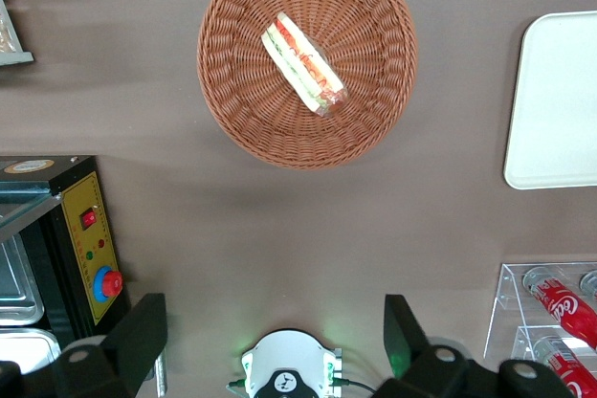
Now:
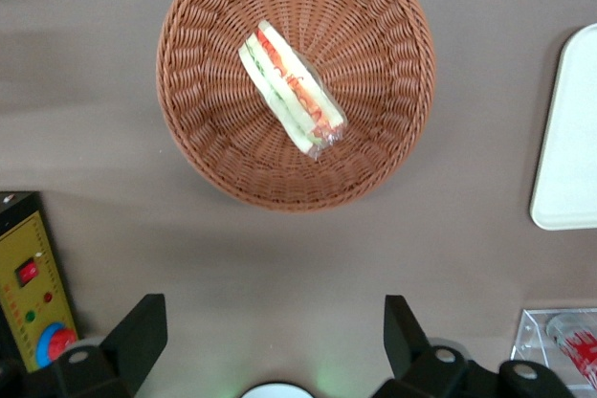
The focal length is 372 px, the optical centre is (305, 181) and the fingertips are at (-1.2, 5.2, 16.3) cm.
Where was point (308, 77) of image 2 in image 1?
[316, 54]
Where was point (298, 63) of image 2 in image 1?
[309, 44]
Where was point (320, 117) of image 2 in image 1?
[326, 84]
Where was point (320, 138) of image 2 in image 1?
[325, 100]
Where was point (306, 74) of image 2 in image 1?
[315, 52]
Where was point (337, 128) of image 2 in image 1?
[338, 92]
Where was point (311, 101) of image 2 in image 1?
[318, 72]
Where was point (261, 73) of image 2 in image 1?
[279, 53]
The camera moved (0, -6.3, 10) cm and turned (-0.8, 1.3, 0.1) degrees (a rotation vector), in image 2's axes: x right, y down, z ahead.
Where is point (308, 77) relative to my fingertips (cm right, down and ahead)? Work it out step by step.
Same point in image 1: (316, 54)
Lens distortion: small
Without the rotation = (316, 54) rotated by (0.8, -1.3, -0.1) degrees = (307, 48)
Shift in y = 48 − 77 = -29 px
Pixels from centre = 48 − 181 = -133 px
Depth = (focal length × move down − pixels from centre × move ahead) / shift = (372 × (-6.3) − (-133) × 10) / (-29) = (-2343.6 − (-1330)) / (-29) = -1013.6 / (-29) = 35.0 cm
Right of the camera = (x − centre x) × depth / focal length = (308 − 305) × 35.0 / 372 = 0.3 cm
Down from the camera = (y − centre y) × depth / focal length = (77 − 181) × 35.0 / 372 = -9.8 cm
From the fingertips = (right, down, depth) − fingertips = (0.3, -9.8, 35.0) − (-1.2, 5.2, 16.3) = (1.5, -15.0, 18.7) cm
Would closing now pinch that exact spot? no
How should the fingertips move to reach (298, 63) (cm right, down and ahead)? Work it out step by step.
Same point in image 1: (309, 44)
Lens distortion: small
Without the rotation = (309, 44) rotated by (0.8, -1.3, -0.1) degrees = (300, 38)
Shift in y = 38 − 63 = -25 px
Pixels from centre = 38 − 181 = -143 px
Depth = (focal length × move down − pixels from centre × move ahead) / shift = (372 × (-6.3) − (-143) × 10) / (-25) = (-2343.6 − (-1430)) / (-25) = -913.6 / (-25) = 36.5 cm
Right of the camera = (x − centre x) × depth / focal length = (298 − 305) × 36.5 / 372 = -0.7 cm
Down from the camera = (y − centre y) × depth / focal length = (63 − 181) × 36.5 / 372 = -11.6 cm
From the fingertips = (right, down, depth) − fingertips = (-0.7, -11.6, 36.5) − (-1.2, 5.2, 16.3) = (0.5, -16.8, 20.2) cm
Would closing now pinch that exact spot? no
